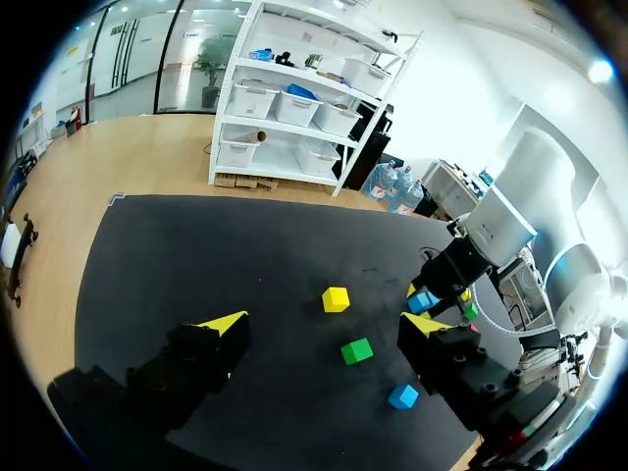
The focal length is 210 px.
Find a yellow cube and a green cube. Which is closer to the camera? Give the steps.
Yellow cube: at (337, 296), depth ≈ 30.1 cm
Green cube: at (358, 350), depth ≈ 25.4 cm
Depths: 25.4 < 30.1
Closer: green cube
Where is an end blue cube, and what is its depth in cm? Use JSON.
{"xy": [404, 396], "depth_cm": 22.2}
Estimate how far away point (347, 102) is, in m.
1.626
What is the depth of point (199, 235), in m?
0.304
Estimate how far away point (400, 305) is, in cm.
37.8
